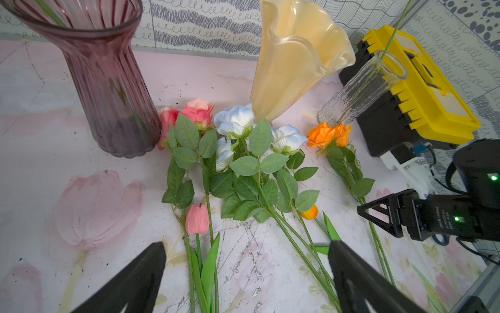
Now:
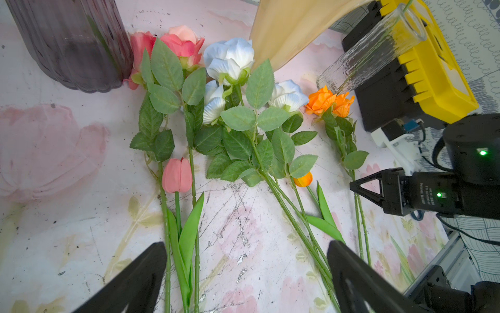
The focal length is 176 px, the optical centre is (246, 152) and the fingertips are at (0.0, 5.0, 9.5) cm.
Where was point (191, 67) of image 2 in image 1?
[205, 127]
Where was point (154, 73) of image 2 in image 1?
[177, 138]
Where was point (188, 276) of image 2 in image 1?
[210, 309]
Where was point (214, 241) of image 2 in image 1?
[231, 276]
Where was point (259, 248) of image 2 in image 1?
[272, 281]
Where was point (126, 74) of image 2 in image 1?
[156, 140]
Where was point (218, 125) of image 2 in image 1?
[229, 171]
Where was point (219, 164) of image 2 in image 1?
[232, 205]
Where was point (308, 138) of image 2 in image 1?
[310, 173]
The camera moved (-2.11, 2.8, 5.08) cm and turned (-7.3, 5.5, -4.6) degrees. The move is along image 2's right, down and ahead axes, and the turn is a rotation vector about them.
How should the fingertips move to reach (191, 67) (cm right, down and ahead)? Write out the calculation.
In image 1: (205, 127)
Lens distortion: small, but non-square pixels can throw off triangulation
Estimated depth ≈ 26.4 cm
Right of the camera ≈ -8.3 cm
Down from the camera ≈ -11.9 cm
Offset = (right, down, depth) − fingertips = (-8.3, -11.9, 26.4) − (0.0, 5.0, 9.5) = (-8.3, -16.9, 16.9) cm
Between the fingers? no
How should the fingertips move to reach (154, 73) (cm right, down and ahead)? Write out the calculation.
In image 1: (177, 138)
Lens distortion: small, but non-square pixels can throw off triangulation
Estimated depth ≈ 23.2 cm
Right of the camera ≈ -12.2 cm
Down from the camera ≈ -9.8 cm
Offset = (right, down, depth) − fingertips = (-12.2, -9.8, 23.2) − (0.0, 5.0, 9.5) = (-12.2, -14.8, 13.7) cm
Between the fingers? no
